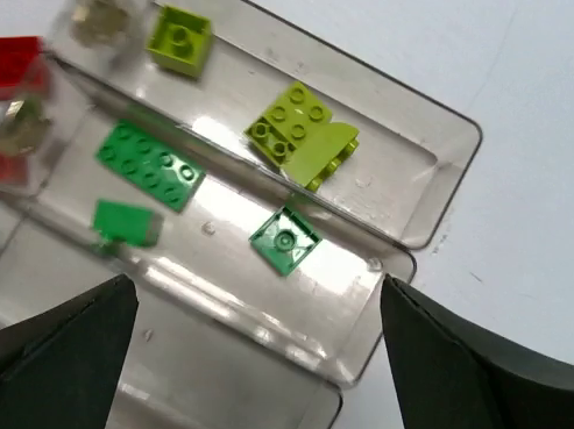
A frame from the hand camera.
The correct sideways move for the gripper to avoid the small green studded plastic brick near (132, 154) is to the right.
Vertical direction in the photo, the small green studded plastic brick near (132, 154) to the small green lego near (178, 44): up.
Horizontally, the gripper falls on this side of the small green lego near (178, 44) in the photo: right
